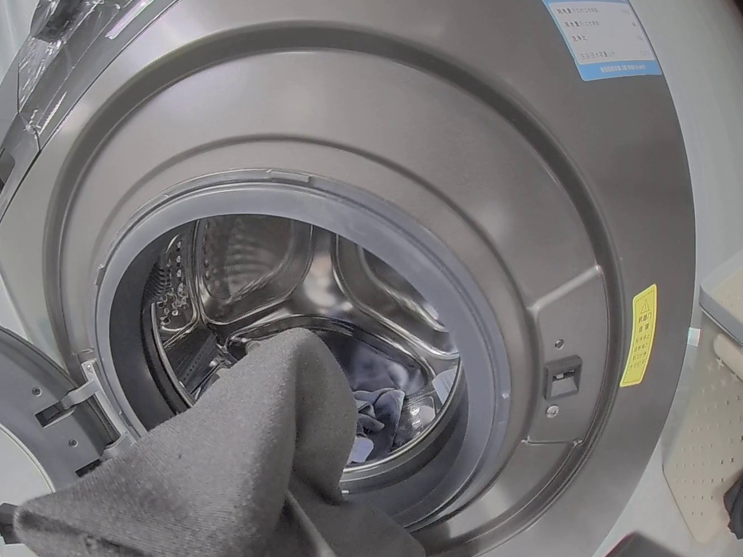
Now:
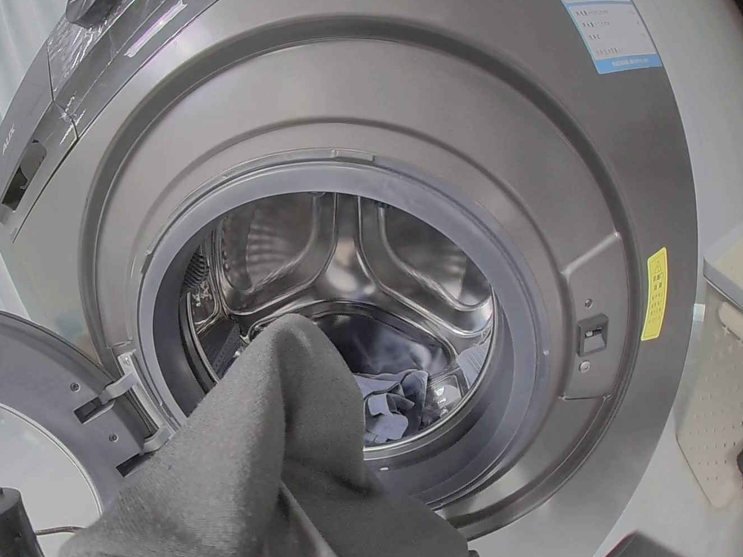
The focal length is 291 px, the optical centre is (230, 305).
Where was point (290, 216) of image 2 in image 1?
[273, 228]
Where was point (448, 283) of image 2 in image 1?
[428, 304]
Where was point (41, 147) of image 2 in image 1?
[9, 156]
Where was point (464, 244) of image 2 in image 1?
[410, 276]
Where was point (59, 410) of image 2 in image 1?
[21, 413]
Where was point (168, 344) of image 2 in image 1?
[131, 353]
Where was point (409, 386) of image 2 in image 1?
[382, 406]
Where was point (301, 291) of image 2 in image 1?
[279, 303]
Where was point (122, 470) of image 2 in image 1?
[81, 475]
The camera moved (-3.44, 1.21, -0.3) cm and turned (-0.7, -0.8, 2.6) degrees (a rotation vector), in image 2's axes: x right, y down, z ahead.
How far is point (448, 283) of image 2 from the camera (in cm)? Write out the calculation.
Same point in image 1: (428, 304)
Lens distortion: too large to triangulate
Estimated depth ≈ 37.9 cm
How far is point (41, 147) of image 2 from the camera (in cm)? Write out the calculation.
Same point in image 1: (9, 156)
Lens distortion: too large to triangulate
Estimated depth ≈ 22.0 cm
